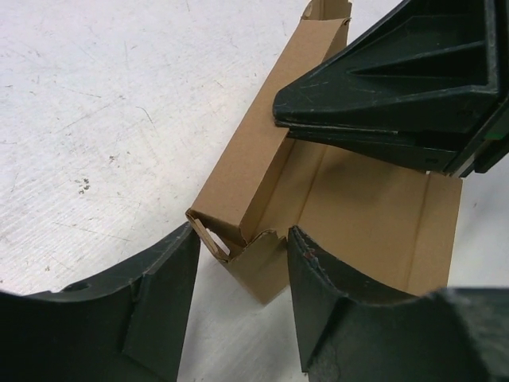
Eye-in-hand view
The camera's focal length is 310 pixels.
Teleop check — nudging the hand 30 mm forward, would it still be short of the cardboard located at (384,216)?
Yes
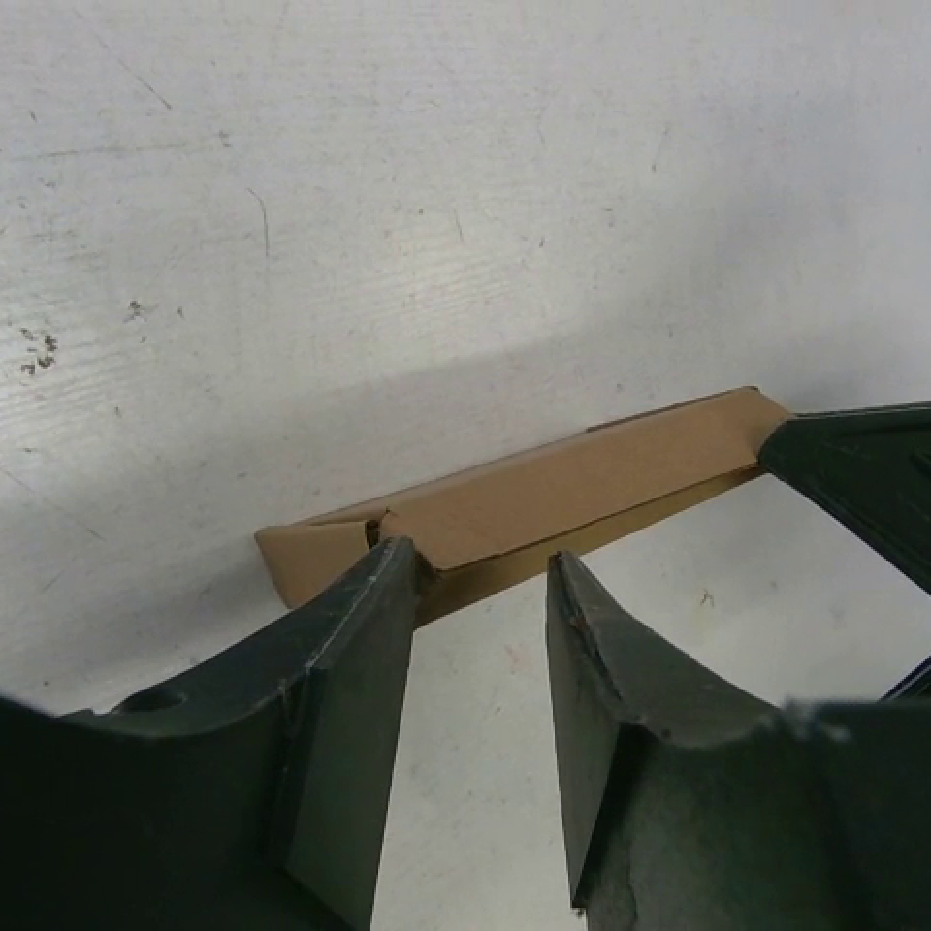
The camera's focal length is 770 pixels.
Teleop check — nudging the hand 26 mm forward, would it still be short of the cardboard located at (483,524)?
No
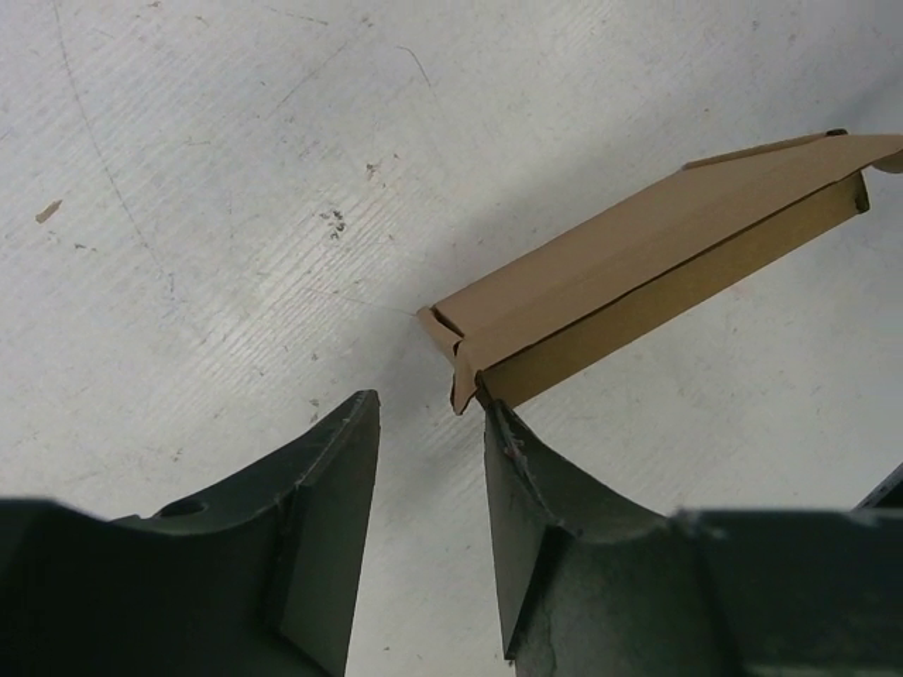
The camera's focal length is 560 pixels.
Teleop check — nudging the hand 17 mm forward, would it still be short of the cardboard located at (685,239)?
Yes
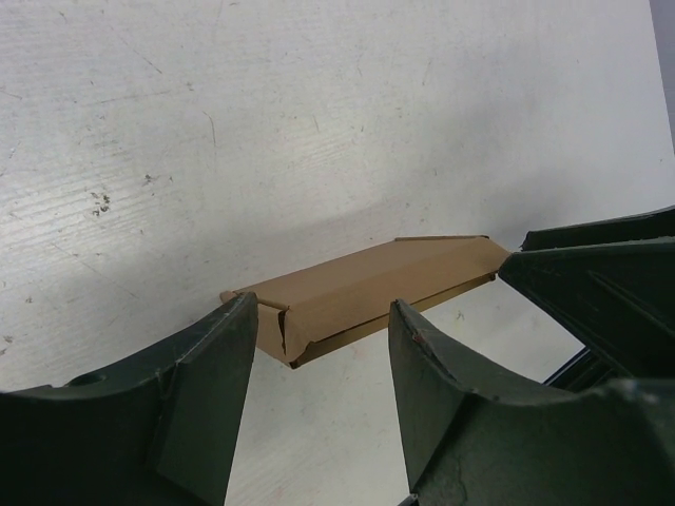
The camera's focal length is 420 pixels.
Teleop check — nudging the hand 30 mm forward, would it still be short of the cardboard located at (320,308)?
No
